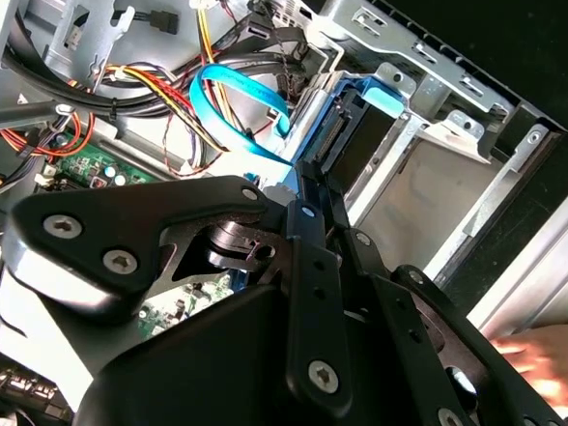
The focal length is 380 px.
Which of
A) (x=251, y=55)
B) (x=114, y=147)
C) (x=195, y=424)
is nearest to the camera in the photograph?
(x=195, y=424)

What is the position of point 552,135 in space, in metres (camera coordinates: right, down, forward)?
(0.104, -0.030, 0.147)

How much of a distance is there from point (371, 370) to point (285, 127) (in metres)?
0.155

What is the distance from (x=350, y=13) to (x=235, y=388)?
4.94 inches

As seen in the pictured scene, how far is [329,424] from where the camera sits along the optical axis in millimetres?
61

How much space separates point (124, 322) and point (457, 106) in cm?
14.6

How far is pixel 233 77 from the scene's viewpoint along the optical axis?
18.6 cm

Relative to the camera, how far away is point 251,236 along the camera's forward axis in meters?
0.109

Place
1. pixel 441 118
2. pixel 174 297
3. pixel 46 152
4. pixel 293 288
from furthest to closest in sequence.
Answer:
pixel 174 297
pixel 46 152
pixel 441 118
pixel 293 288

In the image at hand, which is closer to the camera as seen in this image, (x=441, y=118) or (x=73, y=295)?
(x=73, y=295)

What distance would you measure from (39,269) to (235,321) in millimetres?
37

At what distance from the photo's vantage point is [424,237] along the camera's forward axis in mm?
222

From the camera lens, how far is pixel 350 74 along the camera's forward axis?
0.159 m

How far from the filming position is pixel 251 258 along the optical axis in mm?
112

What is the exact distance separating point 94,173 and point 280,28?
181mm

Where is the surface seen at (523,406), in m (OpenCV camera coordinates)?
(0.054, 0.044, 0.084)

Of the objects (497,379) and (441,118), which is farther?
(441,118)

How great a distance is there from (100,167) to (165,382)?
278 mm

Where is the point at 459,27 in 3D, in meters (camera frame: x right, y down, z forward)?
(0.060, -0.064, 0.130)

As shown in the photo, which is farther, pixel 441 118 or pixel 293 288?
pixel 441 118

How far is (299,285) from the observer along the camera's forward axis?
3.32 inches

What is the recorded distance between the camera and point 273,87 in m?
0.286

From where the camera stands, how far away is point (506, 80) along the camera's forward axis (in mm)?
136
